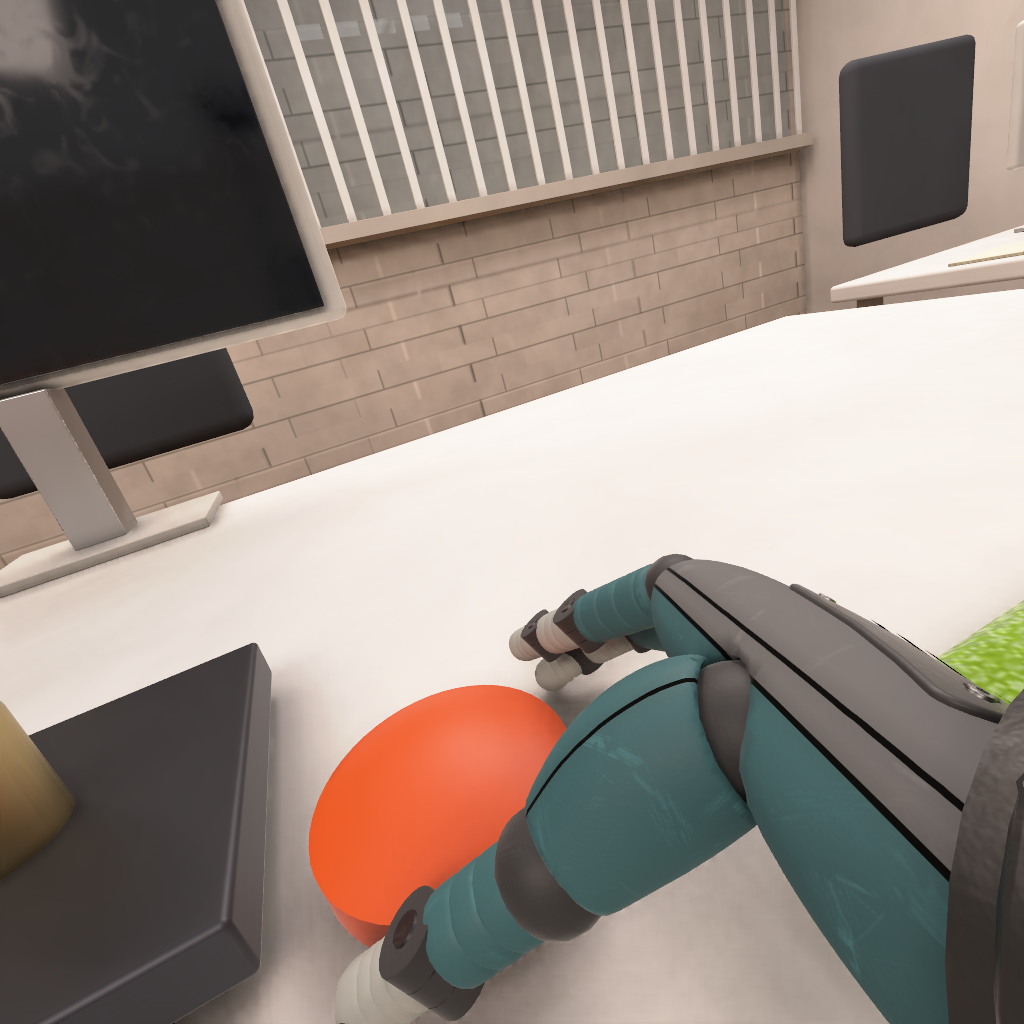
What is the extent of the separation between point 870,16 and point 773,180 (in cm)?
70.9

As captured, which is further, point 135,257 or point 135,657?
point 135,257

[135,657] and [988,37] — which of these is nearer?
[135,657]

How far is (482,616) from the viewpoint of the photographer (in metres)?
0.25

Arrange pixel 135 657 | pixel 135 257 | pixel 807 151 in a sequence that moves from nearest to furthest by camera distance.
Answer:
pixel 135 657 < pixel 135 257 < pixel 807 151

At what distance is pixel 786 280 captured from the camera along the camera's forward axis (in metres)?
3.17

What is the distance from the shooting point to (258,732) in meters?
0.18

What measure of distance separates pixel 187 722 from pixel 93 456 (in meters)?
0.52

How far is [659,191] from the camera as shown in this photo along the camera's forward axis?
2.71 m

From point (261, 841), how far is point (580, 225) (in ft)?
9.52

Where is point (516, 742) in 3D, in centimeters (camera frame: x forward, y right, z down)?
(13.0, 0.1, 5.7)

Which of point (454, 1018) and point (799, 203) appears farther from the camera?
point (799, 203)

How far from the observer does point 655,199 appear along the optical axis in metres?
2.71

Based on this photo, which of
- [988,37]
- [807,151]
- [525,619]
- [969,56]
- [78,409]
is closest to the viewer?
[525,619]

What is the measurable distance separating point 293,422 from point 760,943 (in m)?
2.45

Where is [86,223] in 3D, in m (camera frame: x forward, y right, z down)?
(0.496, -0.403, -0.273)

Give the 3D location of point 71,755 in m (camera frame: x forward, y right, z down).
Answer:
(0.179, -0.150, 0.083)

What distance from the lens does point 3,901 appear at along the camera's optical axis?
0.420ft

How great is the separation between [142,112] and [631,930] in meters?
0.71

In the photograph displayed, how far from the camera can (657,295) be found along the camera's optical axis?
2.85 m

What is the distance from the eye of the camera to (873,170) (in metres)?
1.66

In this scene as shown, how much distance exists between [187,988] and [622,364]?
2.98 meters

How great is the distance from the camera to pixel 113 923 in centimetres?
11.5
